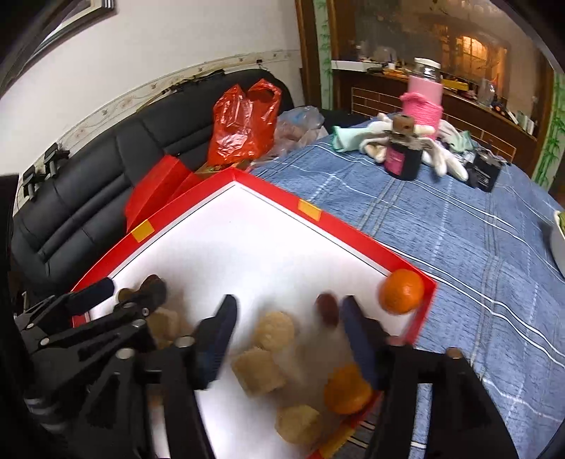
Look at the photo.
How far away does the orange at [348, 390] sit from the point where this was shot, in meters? 0.097m
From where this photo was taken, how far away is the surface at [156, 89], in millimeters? 775mm
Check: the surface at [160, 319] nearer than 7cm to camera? no
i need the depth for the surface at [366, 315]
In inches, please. 6.1in
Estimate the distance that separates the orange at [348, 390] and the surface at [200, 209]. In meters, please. 0.238m
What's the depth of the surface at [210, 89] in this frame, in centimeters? 86.6cm
